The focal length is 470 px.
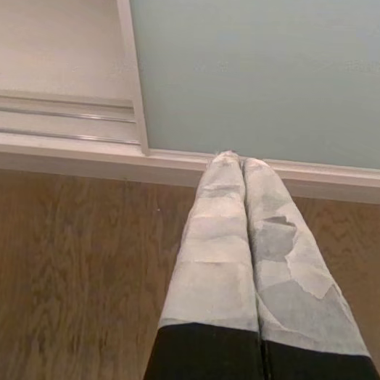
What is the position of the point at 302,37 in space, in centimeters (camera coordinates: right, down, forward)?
(12.2, -16.4, 50.0)

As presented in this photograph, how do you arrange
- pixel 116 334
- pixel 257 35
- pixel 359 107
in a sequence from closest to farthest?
pixel 257 35 → pixel 359 107 → pixel 116 334

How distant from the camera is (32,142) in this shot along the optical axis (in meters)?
0.767

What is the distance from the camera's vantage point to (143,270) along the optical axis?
0.754 meters

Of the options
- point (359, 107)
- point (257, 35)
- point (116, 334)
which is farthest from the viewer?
point (116, 334)

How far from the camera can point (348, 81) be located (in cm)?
55.3

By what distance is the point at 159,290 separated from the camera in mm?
741

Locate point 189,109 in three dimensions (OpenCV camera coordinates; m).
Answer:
(0.000, -0.109, 0.637)

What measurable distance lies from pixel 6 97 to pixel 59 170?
153mm

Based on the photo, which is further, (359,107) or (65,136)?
(65,136)

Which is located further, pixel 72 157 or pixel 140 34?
pixel 72 157

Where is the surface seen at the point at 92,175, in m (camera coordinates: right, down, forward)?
(-0.170, -0.025, 0.823)

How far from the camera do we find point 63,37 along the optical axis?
857mm

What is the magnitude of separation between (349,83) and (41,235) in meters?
0.530

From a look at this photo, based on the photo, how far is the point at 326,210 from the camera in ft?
2.640

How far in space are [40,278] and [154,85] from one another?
366 mm

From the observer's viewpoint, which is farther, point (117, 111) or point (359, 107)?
point (117, 111)

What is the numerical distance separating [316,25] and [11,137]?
0.521m

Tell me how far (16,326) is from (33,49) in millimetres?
483

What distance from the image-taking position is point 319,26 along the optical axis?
0.483 meters

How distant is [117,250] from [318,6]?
485mm

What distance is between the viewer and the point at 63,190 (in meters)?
0.812

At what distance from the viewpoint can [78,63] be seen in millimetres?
834
